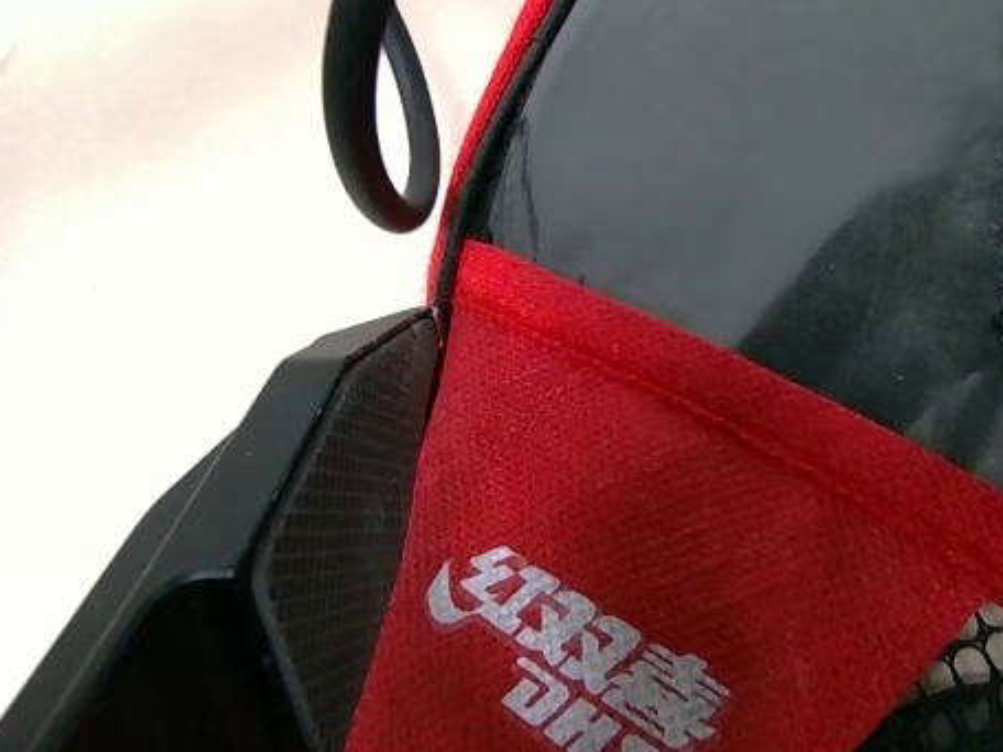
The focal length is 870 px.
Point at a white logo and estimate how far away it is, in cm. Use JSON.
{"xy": [658, 700], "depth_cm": 9.0}
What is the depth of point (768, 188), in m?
0.116
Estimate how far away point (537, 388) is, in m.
0.108
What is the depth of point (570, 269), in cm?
11.6
